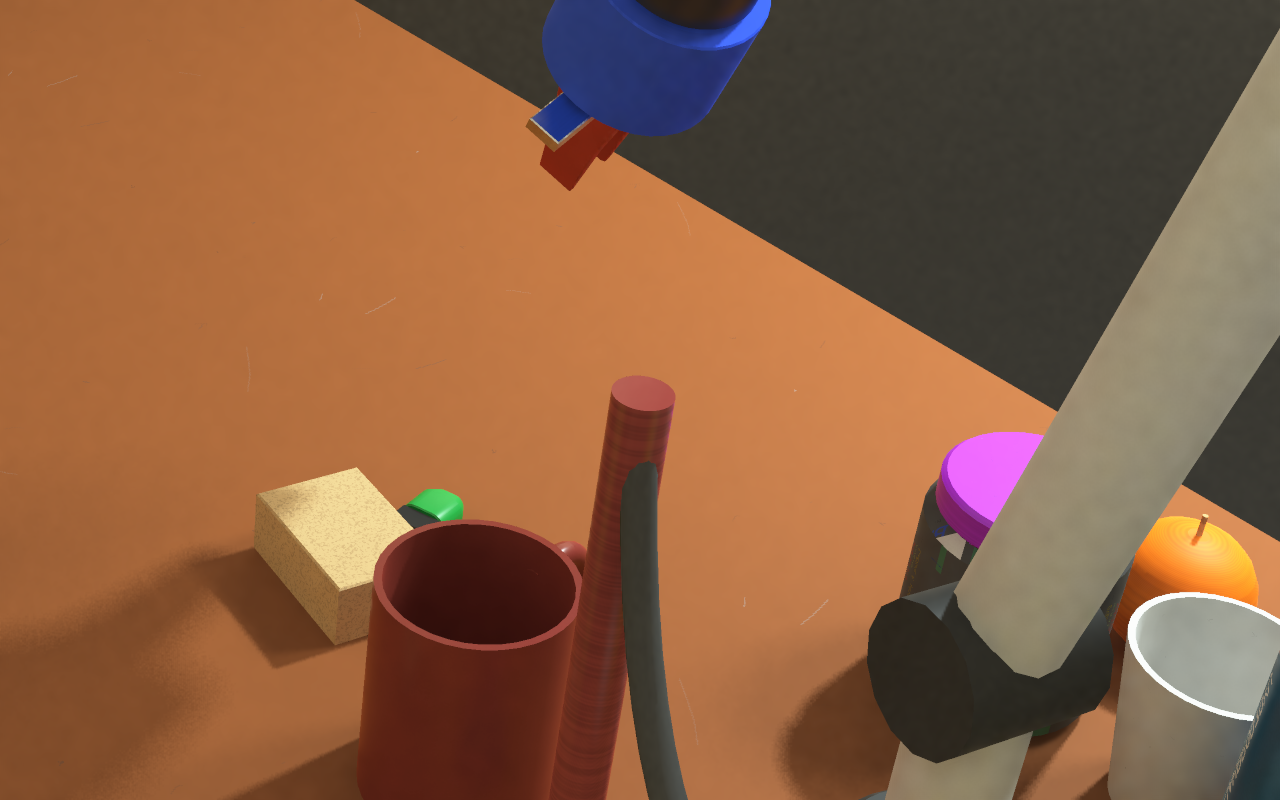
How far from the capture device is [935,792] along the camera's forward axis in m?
0.715

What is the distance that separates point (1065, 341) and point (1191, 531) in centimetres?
207.4

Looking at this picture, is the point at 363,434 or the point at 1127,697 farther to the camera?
the point at 363,434

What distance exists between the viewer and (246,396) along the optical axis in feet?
3.281

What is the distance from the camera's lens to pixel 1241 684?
33.27 inches

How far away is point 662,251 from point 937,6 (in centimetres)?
290.2

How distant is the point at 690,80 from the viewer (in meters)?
0.786

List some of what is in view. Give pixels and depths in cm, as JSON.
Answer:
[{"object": "mug", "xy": [460, 691], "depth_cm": 73.3}]

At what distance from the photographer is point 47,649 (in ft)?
2.731

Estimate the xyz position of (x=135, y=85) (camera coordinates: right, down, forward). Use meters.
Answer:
(-0.300, -0.187, 1.261)

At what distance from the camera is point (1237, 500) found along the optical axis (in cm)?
265.9

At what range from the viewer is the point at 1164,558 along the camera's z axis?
35.17 inches

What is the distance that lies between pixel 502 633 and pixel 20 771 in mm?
183

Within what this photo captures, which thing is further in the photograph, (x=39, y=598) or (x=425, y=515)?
(x=425, y=515)

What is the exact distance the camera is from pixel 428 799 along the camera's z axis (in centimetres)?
76.1

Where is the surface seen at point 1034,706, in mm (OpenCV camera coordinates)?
(127, 99, 685)

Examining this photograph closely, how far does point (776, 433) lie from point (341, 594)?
0.274 m
